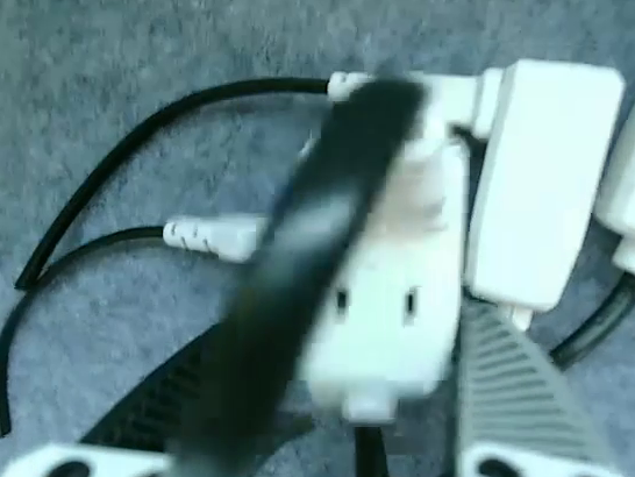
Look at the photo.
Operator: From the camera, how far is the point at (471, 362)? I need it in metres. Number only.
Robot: 0.101
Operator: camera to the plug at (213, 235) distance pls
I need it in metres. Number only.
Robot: 0.124
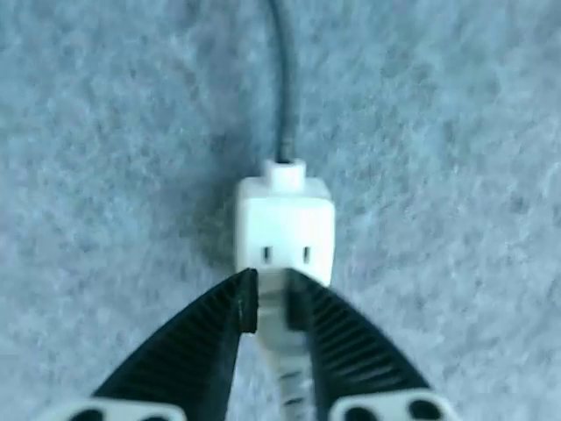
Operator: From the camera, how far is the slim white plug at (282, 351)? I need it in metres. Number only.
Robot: 0.126
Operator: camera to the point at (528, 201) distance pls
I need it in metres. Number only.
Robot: 0.143
